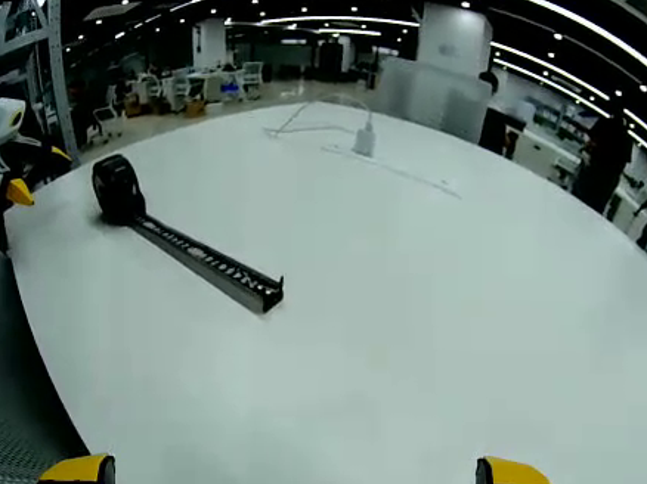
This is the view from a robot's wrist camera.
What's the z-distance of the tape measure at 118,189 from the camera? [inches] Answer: Looks like 13.0 inches.
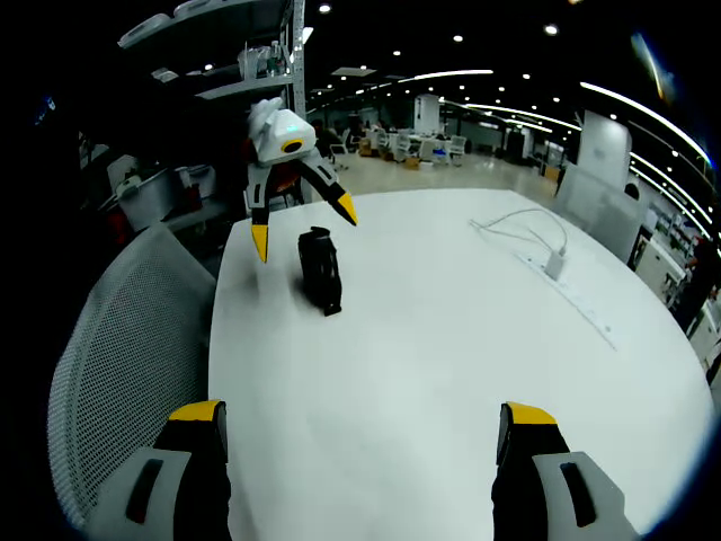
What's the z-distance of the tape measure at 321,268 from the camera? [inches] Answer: Looks like 11.9 inches.
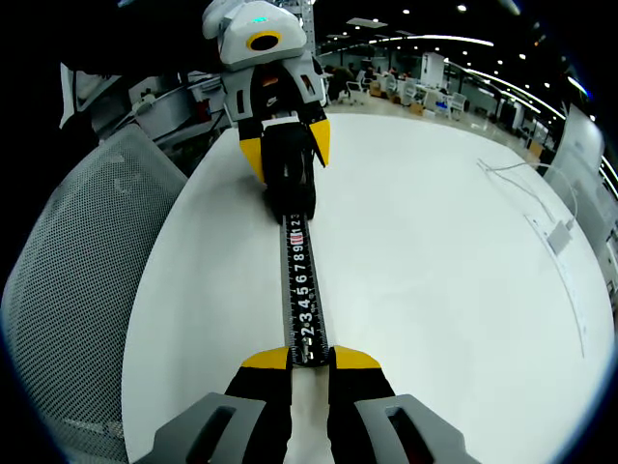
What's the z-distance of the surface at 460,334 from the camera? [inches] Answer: Looks like 4.5 inches.
